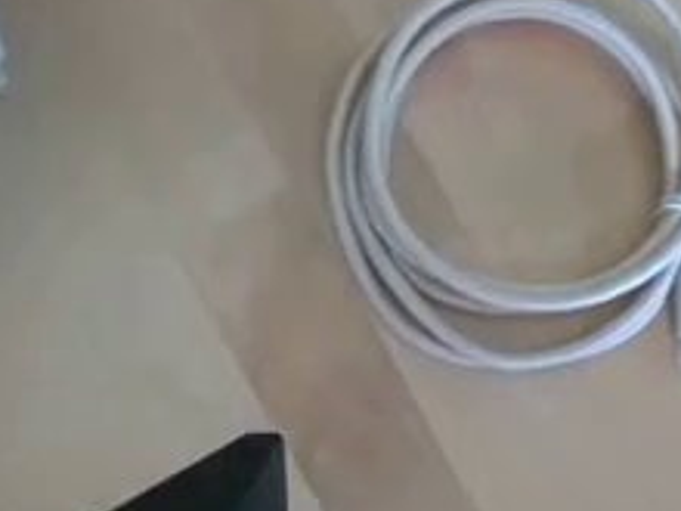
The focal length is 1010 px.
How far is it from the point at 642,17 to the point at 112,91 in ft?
0.65

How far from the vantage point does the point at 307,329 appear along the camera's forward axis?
14.25 inches

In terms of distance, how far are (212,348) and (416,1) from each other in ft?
0.49

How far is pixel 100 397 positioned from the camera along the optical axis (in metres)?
0.35

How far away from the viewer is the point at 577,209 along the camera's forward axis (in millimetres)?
374

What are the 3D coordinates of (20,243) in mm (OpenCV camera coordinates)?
(-108, -4, 362)

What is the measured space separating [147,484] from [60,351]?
0.05 m

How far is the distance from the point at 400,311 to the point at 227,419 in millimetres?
71

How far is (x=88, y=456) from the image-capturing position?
0.35m

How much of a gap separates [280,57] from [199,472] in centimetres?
29.6

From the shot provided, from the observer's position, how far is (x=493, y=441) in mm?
358

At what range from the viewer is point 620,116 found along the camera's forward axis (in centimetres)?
38.0

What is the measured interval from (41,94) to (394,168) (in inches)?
4.97

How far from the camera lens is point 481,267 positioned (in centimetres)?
36.8

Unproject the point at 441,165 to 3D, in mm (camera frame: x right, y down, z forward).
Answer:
(38, -33, 374)

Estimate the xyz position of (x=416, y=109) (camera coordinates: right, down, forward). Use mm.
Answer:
(29, -54, 376)

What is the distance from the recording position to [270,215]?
1.206ft

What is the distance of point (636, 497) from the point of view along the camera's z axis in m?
0.36
